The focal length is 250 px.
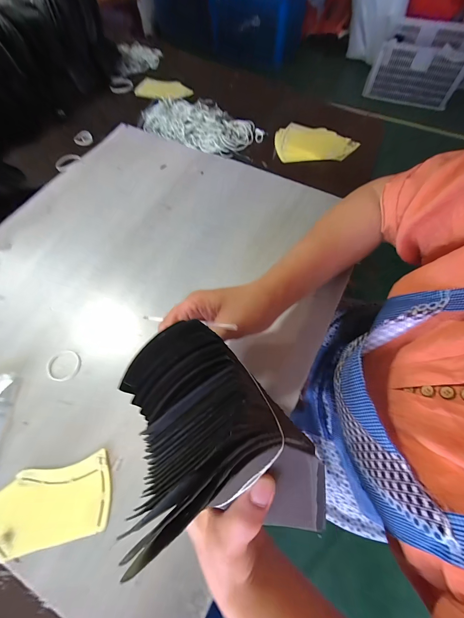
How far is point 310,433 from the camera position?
0.426m

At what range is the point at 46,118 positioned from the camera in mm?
606

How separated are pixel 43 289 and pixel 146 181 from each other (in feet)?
0.864

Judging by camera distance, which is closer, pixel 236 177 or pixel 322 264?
pixel 322 264

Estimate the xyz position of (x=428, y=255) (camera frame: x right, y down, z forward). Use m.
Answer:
(0.228, -0.063, 0.282)

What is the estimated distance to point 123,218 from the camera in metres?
0.429

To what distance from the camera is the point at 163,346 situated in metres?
0.195

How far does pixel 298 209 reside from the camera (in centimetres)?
43.2

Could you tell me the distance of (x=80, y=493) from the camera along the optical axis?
0.902ft

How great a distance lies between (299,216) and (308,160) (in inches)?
6.18

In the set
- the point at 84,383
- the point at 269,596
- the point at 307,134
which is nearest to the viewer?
the point at 269,596

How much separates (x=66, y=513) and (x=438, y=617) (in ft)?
1.167

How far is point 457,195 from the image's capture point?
0.221 m

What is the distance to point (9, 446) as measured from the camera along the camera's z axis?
29.8 centimetres

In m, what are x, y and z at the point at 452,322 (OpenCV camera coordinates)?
(0.206, 0.012, 0.225)

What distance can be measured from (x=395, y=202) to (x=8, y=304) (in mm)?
549

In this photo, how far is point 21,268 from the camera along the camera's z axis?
0.408m

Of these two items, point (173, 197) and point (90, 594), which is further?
point (173, 197)

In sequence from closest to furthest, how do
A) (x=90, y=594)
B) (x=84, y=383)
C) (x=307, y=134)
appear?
(x=90, y=594), (x=84, y=383), (x=307, y=134)

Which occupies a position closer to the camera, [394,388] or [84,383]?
[394,388]

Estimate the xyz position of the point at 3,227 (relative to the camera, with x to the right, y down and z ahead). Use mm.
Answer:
(-400, -143, 450)

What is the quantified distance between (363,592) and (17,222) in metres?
1.349

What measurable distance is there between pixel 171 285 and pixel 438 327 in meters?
0.336
